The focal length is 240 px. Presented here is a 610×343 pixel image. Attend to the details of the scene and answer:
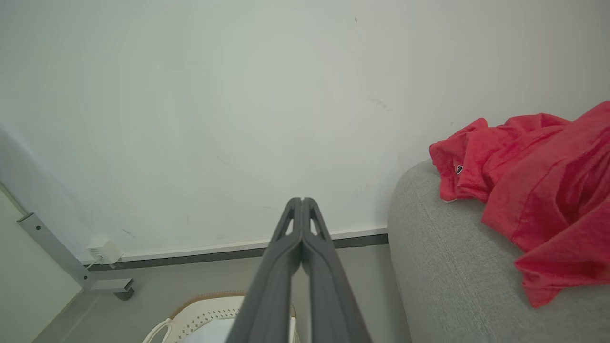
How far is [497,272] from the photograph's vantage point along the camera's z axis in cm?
21.7

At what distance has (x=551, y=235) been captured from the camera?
0.187 metres

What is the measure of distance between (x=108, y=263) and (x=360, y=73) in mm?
1086

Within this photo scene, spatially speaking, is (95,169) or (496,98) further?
(95,169)

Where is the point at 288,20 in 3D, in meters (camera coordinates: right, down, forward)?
(-0.026, -0.337, 0.453)

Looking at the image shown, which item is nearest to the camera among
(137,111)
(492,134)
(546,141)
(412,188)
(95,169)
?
(546,141)

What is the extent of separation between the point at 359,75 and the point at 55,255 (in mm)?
1040

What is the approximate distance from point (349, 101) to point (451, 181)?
11.21 inches

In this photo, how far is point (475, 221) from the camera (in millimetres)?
271

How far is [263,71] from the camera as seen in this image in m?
0.508

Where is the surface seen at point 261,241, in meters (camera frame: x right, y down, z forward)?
(-0.132, 0.173, 0.771)

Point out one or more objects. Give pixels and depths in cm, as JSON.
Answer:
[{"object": "clothing", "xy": [538, 190], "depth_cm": 19.1}]

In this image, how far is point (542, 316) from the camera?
0.172 m

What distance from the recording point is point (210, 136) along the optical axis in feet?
1.981

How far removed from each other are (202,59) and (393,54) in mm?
411

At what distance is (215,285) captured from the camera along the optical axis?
0.756m

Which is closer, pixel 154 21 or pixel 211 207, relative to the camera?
pixel 154 21

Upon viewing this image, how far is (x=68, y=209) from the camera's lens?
81.7 centimetres
